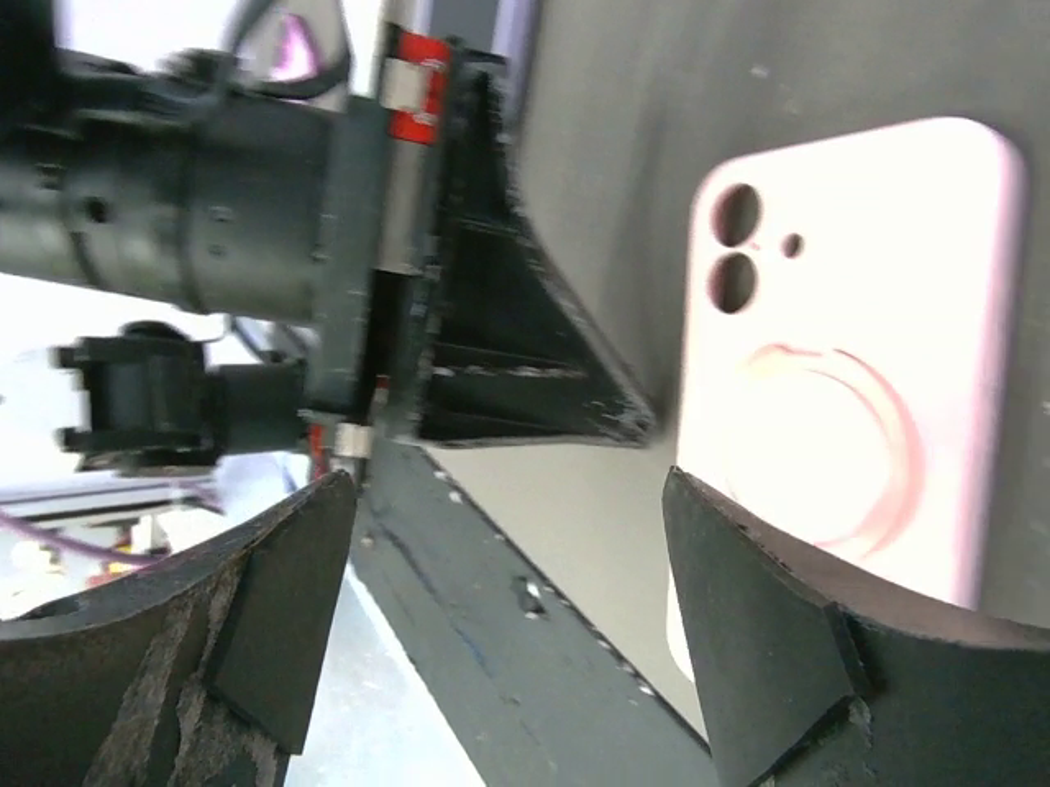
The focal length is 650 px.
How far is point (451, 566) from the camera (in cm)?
31.9
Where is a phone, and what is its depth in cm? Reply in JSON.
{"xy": [855, 258], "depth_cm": 14.5}
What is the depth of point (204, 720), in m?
0.080
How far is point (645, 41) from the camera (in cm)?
20.5
